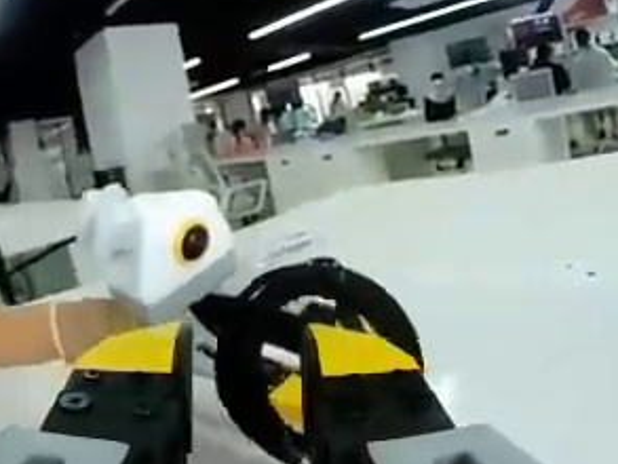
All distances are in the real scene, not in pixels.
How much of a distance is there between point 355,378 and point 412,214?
70.7 centimetres

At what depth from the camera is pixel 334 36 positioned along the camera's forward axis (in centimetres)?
477.9

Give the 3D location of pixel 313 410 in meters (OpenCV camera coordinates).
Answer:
(0.002, 0.036, 0.084)

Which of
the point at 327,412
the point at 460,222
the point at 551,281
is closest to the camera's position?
the point at 327,412

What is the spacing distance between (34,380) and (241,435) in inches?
9.82

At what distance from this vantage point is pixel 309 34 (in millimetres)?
4752

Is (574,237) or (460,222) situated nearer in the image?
(574,237)

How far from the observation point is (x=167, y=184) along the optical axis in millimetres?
4563

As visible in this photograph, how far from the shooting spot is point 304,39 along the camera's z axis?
15.634 ft

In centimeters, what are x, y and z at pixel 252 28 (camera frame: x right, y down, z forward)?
(-63.0, -233.4, 469.5)

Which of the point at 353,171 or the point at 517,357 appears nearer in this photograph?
the point at 517,357

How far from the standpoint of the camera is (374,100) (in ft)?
15.083

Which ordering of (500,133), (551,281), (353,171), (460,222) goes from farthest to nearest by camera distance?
(353,171), (500,133), (460,222), (551,281)

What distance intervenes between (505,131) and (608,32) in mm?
3364

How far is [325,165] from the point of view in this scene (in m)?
2.936

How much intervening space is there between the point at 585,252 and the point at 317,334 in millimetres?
415

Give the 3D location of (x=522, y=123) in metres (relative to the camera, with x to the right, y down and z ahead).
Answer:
(1.109, -0.496, 2.049)

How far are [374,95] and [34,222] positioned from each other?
3688 millimetres

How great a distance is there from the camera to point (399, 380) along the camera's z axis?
0.091 meters

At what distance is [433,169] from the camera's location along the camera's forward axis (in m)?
3.107

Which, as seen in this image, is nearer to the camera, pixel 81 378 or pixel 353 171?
pixel 81 378

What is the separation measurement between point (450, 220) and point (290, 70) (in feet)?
15.102

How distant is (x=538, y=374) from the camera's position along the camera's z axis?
260 mm
